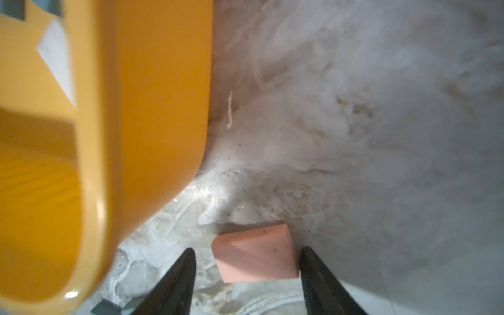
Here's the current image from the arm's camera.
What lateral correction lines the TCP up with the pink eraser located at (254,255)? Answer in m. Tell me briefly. About 0.003 m right, I think.
